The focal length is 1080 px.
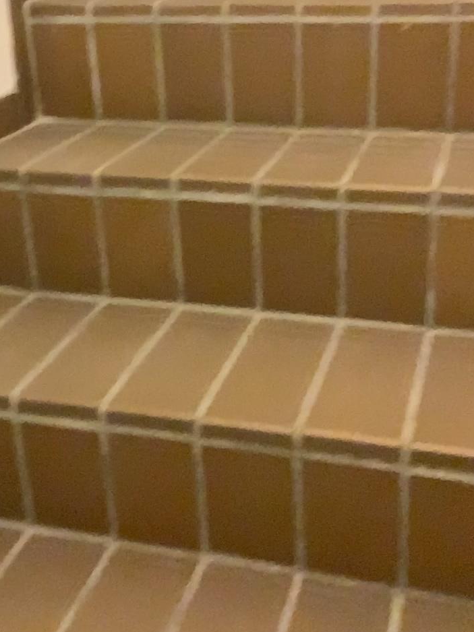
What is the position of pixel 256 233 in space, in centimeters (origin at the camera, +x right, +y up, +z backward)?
(2, 10, -137)

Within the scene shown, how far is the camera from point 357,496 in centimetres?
115

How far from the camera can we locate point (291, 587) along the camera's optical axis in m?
1.17

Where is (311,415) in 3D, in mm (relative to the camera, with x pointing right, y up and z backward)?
(77, -102, -1146)

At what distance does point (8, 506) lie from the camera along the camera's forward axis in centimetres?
128

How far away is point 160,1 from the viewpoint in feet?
5.24

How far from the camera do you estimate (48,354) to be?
1278 millimetres

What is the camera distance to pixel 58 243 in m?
1.45

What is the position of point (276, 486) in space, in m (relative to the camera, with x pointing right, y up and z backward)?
(0.04, -0.18, -1.17)

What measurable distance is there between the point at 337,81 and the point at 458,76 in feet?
0.55

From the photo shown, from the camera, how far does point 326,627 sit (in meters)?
1.11

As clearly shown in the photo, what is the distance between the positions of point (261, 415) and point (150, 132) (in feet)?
1.79

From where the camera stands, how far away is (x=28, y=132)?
5.06 ft

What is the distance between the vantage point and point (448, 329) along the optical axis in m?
1.34
